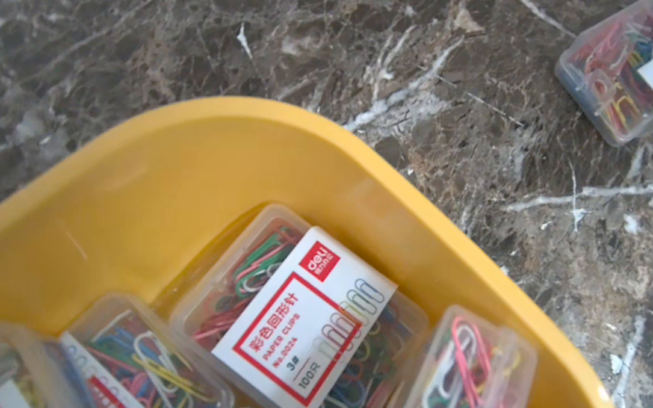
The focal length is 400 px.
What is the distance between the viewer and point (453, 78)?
196mm

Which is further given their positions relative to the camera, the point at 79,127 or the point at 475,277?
the point at 79,127

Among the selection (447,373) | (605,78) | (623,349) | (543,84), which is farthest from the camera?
(543,84)

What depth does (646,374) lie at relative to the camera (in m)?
0.141

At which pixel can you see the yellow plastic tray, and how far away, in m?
(576,399), 0.092 m

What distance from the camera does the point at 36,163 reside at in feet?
0.614

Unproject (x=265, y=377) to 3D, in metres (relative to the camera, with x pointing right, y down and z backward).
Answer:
(-0.017, 0.048, -0.122)

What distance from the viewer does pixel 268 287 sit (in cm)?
13.2

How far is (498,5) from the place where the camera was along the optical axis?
0.694ft

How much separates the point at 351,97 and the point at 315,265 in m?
0.090

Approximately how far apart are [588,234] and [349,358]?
122mm

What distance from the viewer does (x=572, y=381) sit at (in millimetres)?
91

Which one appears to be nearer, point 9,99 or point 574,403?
point 574,403

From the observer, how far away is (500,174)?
0.579 ft

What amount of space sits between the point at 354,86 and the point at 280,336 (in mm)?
117

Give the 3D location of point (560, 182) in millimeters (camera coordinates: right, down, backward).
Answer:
(110, -10, -174)

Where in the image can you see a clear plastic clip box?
(452, 380)

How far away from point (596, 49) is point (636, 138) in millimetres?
47

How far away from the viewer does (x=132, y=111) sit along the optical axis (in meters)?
0.194
